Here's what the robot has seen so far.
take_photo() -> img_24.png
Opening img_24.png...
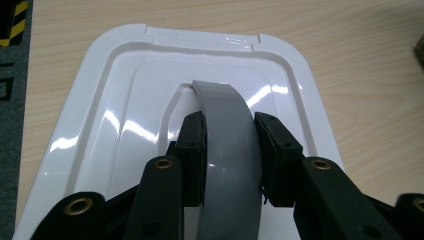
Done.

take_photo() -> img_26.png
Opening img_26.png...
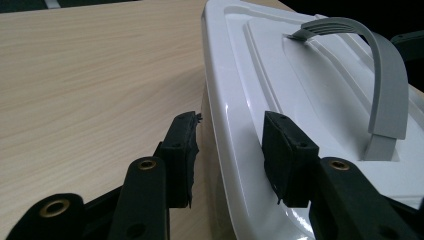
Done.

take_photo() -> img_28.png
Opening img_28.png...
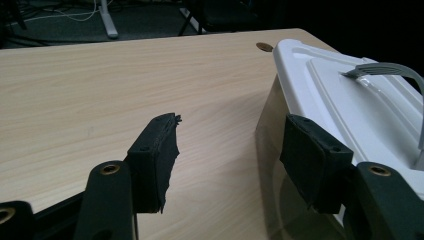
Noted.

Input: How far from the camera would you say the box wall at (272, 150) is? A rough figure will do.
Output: About 13 inches.
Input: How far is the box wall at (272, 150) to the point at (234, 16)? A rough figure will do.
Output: About 45 inches.
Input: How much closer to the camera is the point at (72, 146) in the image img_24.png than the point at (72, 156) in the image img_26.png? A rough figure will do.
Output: 5 inches.
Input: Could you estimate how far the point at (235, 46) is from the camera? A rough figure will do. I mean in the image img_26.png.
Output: About 8 inches.
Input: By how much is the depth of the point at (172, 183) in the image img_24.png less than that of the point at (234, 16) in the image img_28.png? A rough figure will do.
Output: 47 inches.
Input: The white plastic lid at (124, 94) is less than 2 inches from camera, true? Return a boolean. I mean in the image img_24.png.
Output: False
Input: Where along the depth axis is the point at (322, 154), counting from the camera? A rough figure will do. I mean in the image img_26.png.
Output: About 5 inches.
